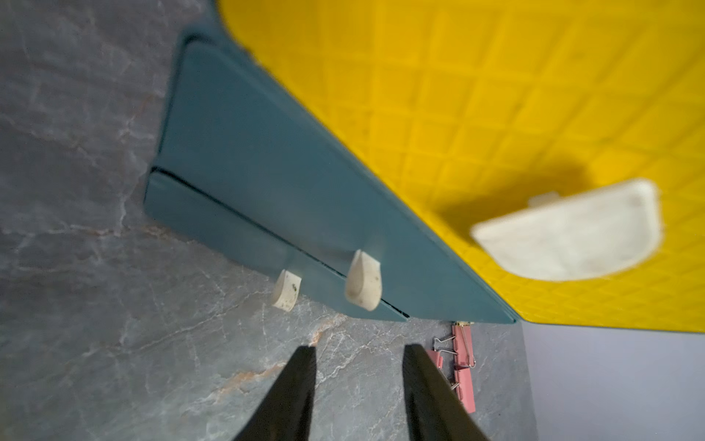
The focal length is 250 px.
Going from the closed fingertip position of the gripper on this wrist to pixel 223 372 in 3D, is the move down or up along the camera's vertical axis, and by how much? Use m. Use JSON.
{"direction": "down", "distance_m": 0.046}

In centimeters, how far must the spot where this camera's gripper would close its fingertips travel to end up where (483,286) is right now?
6.3

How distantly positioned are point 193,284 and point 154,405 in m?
0.063

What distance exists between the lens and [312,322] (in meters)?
0.217

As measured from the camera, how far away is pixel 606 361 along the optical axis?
1.675 ft

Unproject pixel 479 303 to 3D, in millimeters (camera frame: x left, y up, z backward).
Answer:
(-64, -42, -127)

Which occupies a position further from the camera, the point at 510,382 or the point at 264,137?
the point at 510,382

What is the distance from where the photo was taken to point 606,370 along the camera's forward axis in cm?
50.8

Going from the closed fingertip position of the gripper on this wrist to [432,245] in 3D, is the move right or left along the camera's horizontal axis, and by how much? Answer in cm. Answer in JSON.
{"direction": "right", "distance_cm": 2.9}

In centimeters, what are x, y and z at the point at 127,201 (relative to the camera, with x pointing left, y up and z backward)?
(13.9, 0.9, -15.1)

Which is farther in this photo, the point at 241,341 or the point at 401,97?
the point at 241,341

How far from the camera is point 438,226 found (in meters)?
0.085

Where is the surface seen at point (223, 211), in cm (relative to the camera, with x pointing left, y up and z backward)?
(6.2, 0.3, -11.6)

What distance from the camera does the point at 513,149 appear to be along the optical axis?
0.180 feet

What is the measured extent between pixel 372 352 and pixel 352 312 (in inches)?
2.48

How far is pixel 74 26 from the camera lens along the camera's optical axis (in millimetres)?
152

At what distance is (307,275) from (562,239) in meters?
0.135

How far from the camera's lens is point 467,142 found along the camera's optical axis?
0.056 m

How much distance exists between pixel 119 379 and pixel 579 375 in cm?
76.7

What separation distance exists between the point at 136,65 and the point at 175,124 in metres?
0.152

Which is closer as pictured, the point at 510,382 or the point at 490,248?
the point at 490,248

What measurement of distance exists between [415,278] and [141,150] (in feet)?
0.612

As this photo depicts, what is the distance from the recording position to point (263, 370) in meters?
0.182

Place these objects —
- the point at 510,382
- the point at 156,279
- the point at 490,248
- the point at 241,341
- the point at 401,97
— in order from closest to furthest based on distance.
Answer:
the point at 401,97
the point at 490,248
the point at 156,279
the point at 241,341
the point at 510,382

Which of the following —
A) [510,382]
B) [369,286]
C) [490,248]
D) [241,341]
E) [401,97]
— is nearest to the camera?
[401,97]

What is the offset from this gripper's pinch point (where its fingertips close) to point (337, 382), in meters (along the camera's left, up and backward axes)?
(0.016, -0.088, -0.126)

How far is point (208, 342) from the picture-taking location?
0.163 metres
